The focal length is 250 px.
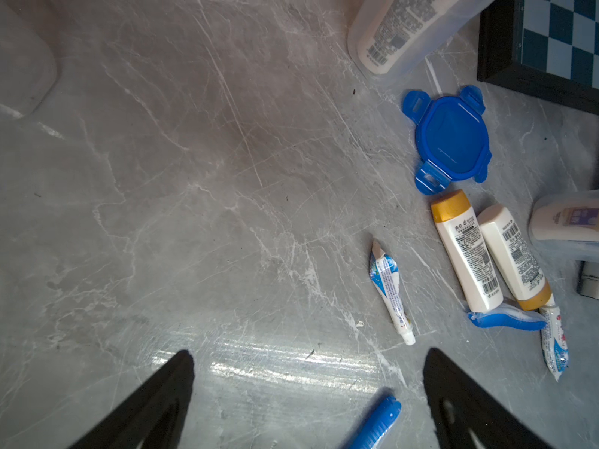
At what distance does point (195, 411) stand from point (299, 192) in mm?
195

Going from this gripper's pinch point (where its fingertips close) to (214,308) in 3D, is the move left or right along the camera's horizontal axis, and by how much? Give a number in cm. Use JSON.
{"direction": "left", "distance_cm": 7.6}

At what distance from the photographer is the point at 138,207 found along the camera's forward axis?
205mm

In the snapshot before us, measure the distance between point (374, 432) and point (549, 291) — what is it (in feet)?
0.80

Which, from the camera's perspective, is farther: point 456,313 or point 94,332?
point 456,313

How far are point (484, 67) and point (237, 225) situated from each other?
0.31m

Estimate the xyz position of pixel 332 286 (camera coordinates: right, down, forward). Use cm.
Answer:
(3.2, 5.5, 24.0)

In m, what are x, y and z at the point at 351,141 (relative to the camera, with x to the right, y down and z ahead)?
(0.051, -0.077, 0.244)

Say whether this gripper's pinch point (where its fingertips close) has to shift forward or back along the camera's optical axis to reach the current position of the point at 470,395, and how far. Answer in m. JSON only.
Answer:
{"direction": "back", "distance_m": 0.024}

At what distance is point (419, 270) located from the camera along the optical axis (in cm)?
26.2

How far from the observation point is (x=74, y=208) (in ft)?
0.64

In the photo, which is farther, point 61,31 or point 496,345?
point 496,345

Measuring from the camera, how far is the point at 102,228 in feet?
0.66

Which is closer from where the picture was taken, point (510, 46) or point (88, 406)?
point (88, 406)

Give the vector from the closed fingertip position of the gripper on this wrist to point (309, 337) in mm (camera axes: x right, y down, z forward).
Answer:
(6, 50, 140)

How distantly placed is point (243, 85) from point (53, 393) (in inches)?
10.51

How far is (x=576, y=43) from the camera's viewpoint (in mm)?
261

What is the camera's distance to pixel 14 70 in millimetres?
175

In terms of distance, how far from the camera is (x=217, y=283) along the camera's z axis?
0.22 metres

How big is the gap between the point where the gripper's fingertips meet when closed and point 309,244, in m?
0.14

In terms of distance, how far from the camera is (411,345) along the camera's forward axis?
0.855 feet

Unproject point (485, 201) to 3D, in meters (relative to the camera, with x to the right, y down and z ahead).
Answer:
(0.215, -0.025, 0.281)

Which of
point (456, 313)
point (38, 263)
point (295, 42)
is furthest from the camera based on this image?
point (456, 313)

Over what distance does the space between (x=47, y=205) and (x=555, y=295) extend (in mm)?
533

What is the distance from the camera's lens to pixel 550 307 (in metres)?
0.28

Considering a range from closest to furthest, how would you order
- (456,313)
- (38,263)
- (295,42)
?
(38,263) < (295,42) < (456,313)

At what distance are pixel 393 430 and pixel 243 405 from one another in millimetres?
157
